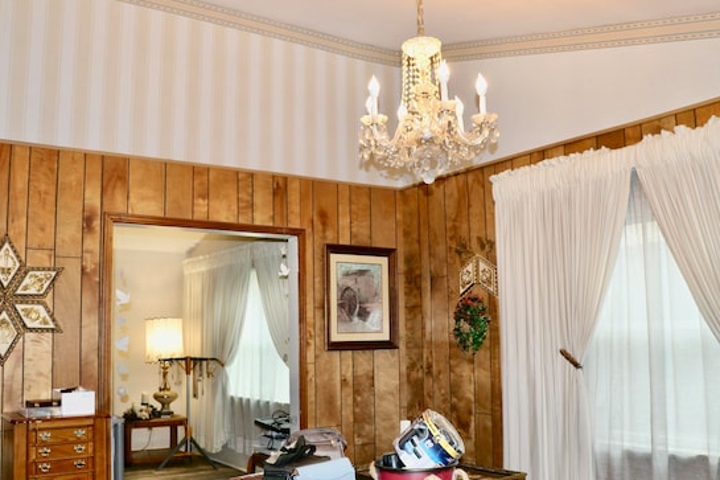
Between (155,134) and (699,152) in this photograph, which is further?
(155,134)

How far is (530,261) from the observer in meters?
5.00

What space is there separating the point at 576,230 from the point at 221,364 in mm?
5156

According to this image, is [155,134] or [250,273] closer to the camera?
[155,134]

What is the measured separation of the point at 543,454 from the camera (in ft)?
15.5

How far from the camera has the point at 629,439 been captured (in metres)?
4.33

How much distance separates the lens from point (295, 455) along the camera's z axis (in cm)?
230

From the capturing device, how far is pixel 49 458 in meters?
3.91

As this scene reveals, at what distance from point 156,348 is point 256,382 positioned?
1619 mm

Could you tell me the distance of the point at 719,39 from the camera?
4.01 meters

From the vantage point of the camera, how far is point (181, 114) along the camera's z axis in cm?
509

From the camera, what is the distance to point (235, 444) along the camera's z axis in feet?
26.3

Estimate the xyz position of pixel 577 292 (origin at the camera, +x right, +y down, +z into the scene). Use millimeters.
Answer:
(1398, 339, 4616)

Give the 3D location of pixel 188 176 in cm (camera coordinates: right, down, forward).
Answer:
(-122, -45, 512)

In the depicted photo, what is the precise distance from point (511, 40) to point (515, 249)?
4.76 ft

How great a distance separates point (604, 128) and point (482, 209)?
3.79 feet

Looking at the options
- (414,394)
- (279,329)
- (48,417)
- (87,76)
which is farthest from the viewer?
(279,329)

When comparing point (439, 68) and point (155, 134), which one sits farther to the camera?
point (155, 134)

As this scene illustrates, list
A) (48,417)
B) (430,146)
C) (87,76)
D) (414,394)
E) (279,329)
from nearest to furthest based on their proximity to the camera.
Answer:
(430,146)
(48,417)
(87,76)
(414,394)
(279,329)

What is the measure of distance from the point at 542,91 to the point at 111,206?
3.05 metres

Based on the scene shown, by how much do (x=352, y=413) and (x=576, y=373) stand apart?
1.90m

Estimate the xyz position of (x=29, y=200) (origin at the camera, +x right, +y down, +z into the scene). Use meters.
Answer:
(-2.06, -0.25, 4.50)

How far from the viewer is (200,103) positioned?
16.9ft
